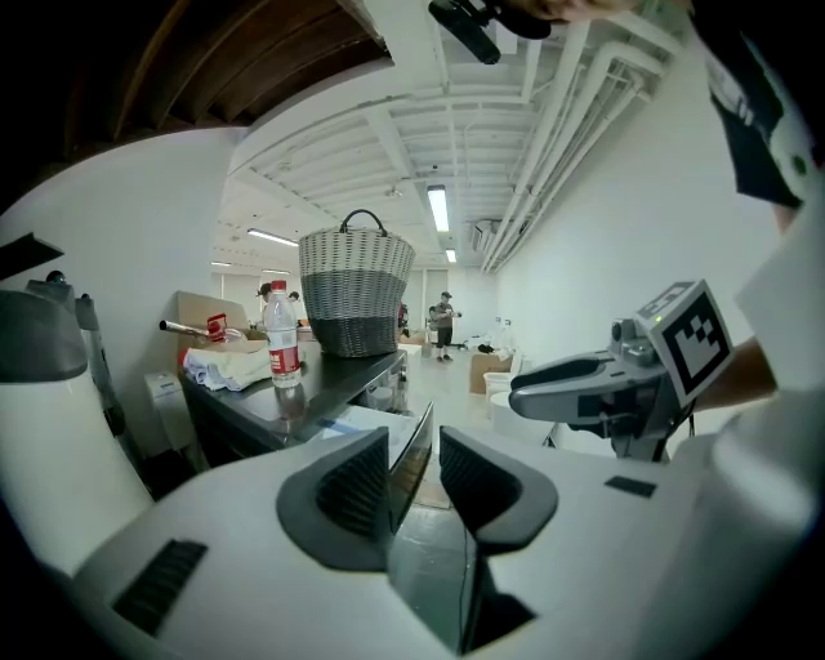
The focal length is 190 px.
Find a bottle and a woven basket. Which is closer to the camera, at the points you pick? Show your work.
Bottle: at (279, 315), depth ≈ 34.8 cm
Woven basket: at (353, 271), depth ≈ 56.7 cm
Compare the depths: 34.8 < 56.7
Closer: bottle
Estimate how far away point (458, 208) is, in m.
2.448
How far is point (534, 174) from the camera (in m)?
1.355
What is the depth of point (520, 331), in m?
2.993
